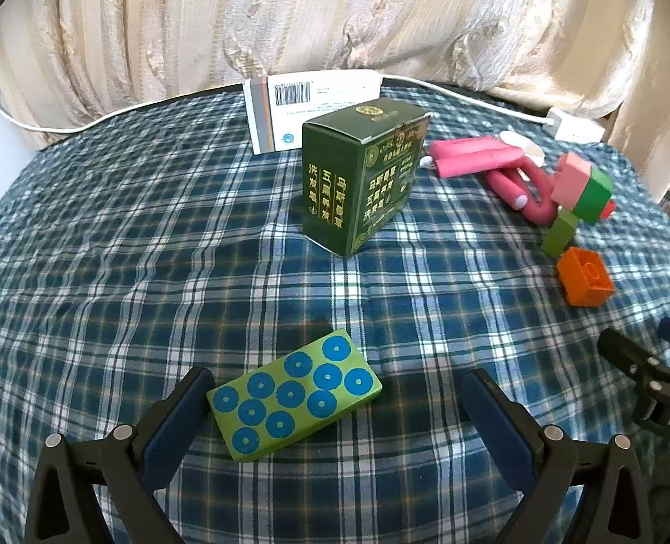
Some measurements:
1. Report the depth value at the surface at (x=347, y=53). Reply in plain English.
The surface at (x=347, y=53) sits about 33.2 cm away.
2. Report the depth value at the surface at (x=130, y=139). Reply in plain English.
The surface at (x=130, y=139) sits about 26.2 cm away.
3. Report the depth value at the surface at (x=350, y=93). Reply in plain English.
The surface at (x=350, y=93) sits about 18.8 cm away.
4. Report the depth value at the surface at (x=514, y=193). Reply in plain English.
The surface at (x=514, y=193) sits about 17.2 cm away.
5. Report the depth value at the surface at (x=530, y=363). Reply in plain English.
The surface at (x=530, y=363) sits about 11.5 cm away.
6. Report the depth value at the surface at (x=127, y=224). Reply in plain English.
The surface at (x=127, y=224) sits about 17.0 cm away.
